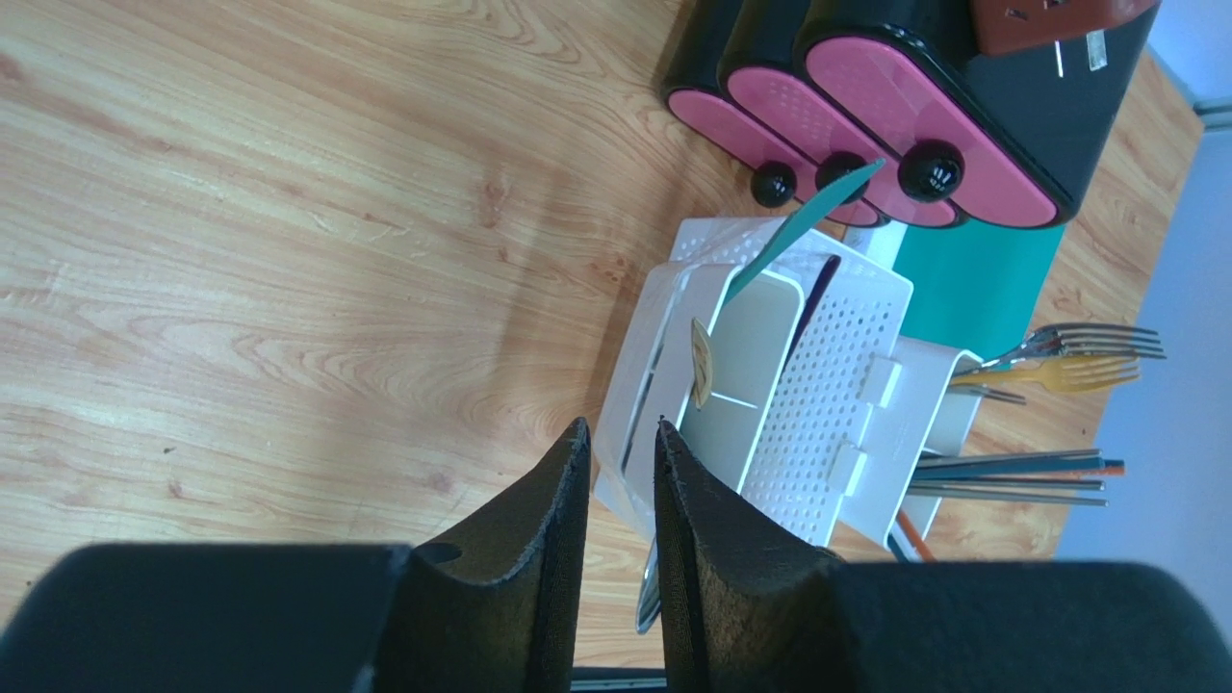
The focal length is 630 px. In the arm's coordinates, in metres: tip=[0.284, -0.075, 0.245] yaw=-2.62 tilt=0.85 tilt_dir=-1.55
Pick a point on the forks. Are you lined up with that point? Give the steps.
Forks: at (1078, 346)
Going straight down, the gripper lands at: (422, 327)
Gap right in the picture ≈ 0.335 m
Gap up in the picture ≈ -0.008 m
Picture right, in the arm's axes = (cos(yaw), sin(yaw)) = (cos(-2.62), sin(-2.62)) = (-0.867, -0.498)
Picture up, in the arm's axes = (-sin(yaw), cos(yaw)) = (0.498, -0.867)
Move = gap right × picture right + gap up × picture up = 0.335 × (-0.867, -0.498) + (-0.008) × (0.498, -0.867) = (-0.294, -0.160) m
Goal = tip + move = (0.284, -0.075) + (-0.294, -0.160) = (-0.010, -0.235) m
Distance to move = √((-0.294)² + (-0.160)²) = 0.335 m
Lined up (within 0.02 m)? 0.335 ≥ 0.02, so no
